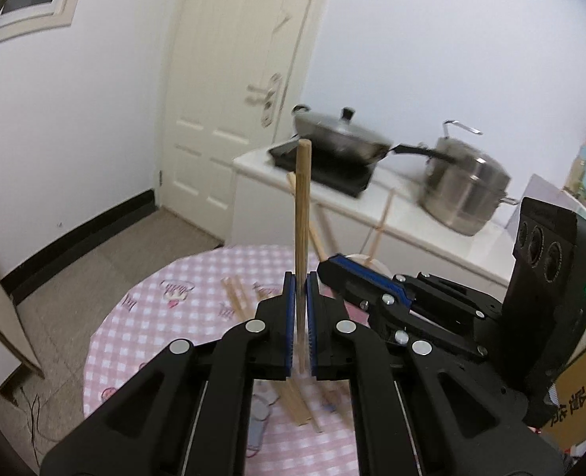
| depth reading for the spot at pixel [246, 361] | 0.067 m |
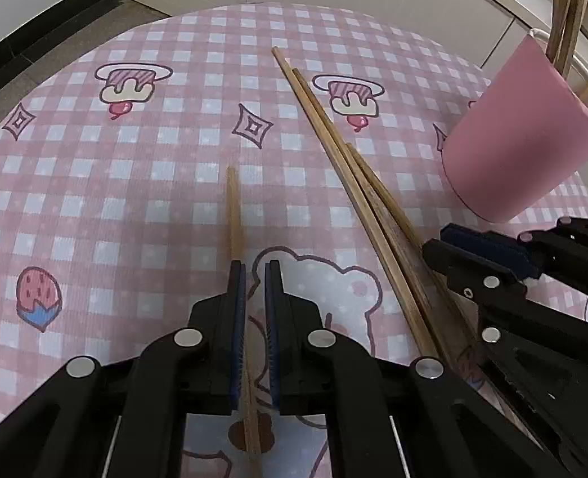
| depth reading for the spot at pixel [531, 302] | 0.113 m |
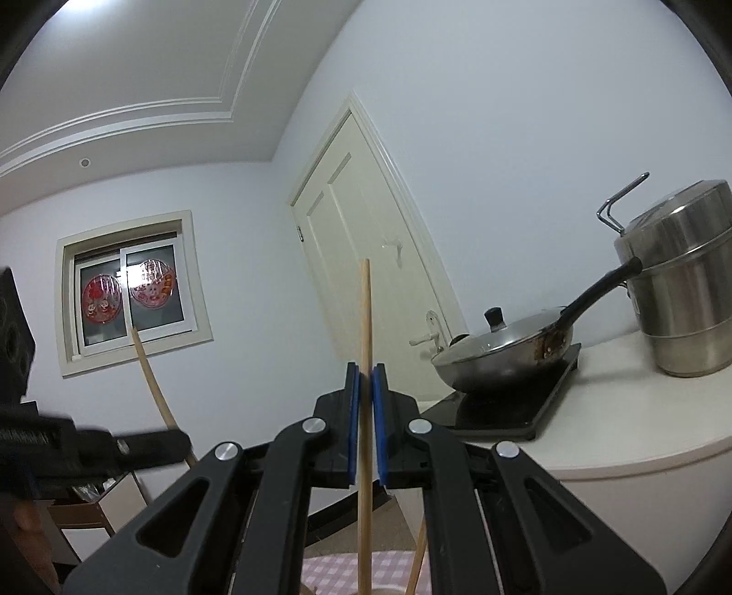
| depth reading for the spot at pixel [339, 92] | 1.158 m |
